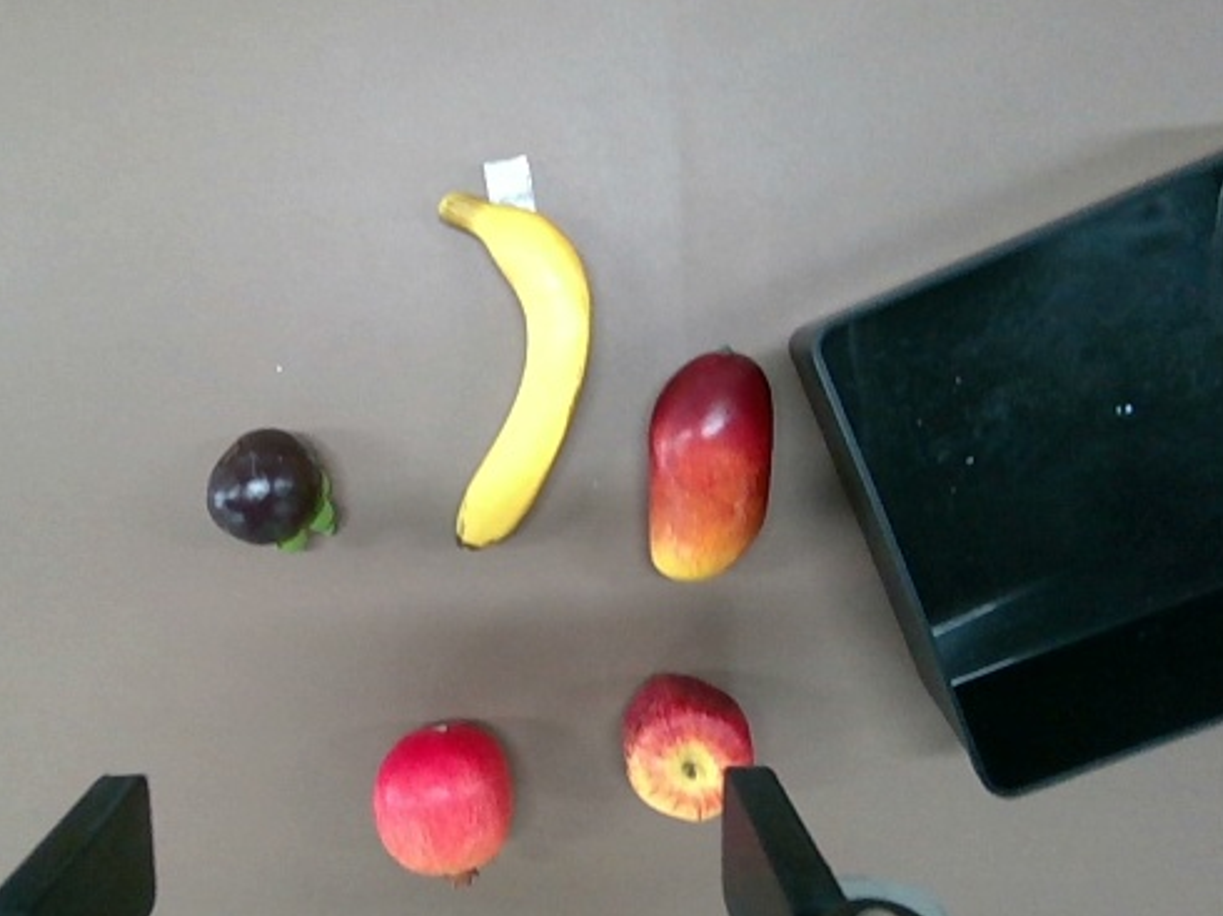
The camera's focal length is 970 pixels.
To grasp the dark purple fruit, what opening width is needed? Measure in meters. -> It's about 0.062 meters across.
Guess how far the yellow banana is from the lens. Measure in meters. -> The depth is 0.495 meters.
